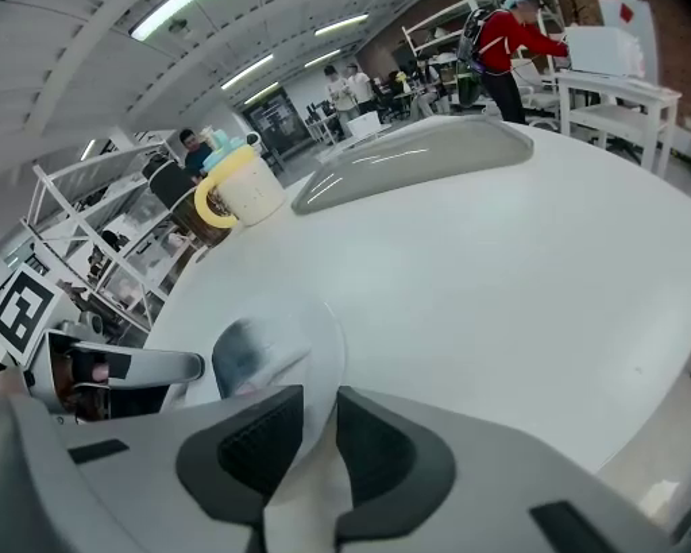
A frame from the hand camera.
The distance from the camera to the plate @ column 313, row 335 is 142 mm.
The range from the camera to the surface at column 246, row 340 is 143 mm.
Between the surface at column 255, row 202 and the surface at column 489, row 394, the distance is 428 mm.
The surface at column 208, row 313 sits 241 mm from the camera.
